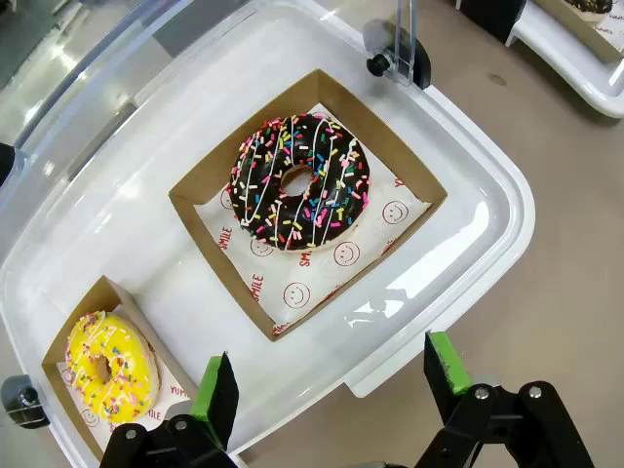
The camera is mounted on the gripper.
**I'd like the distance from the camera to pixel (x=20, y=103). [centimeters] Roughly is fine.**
34 cm

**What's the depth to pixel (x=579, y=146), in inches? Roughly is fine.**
9 in

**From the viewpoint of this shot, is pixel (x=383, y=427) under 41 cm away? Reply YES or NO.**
YES

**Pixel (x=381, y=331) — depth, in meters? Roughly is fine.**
0.22 m

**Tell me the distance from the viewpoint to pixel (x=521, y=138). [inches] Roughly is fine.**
9 in

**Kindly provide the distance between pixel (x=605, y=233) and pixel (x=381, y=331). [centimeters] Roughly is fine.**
20 cm

